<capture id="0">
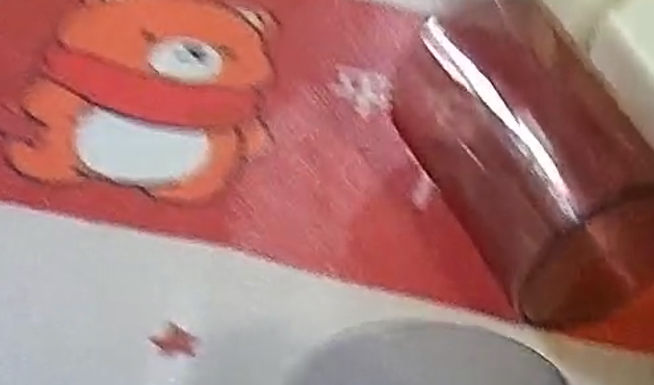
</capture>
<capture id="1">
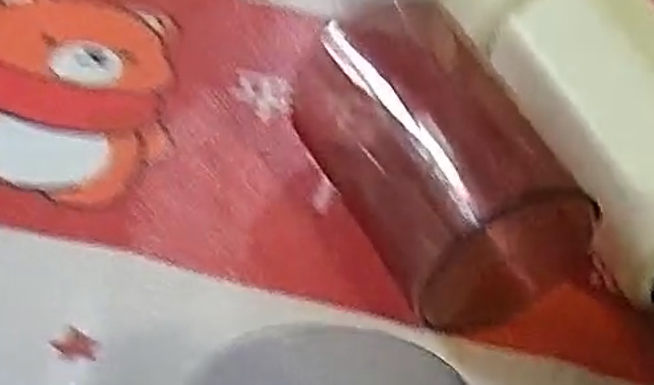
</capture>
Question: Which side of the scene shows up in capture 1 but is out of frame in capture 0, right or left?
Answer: right

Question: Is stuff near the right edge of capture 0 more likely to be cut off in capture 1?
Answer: no

